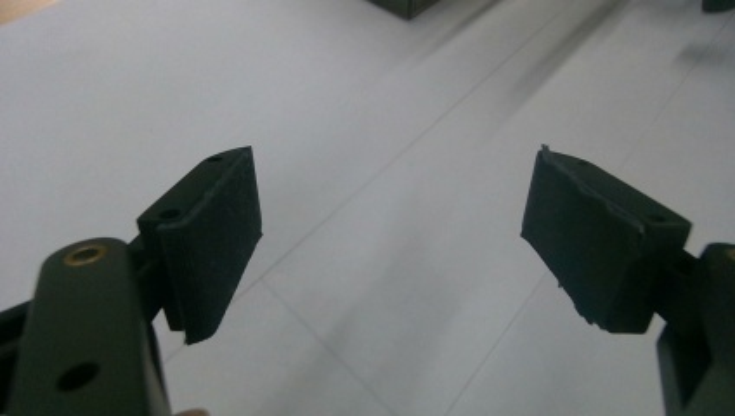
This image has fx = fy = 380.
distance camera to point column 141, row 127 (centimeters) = 21.8
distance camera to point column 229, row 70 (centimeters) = 24.4
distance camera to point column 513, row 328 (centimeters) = 15.4
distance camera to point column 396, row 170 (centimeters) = 19.8
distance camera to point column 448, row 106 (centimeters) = 22.2
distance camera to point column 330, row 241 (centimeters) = 17.7
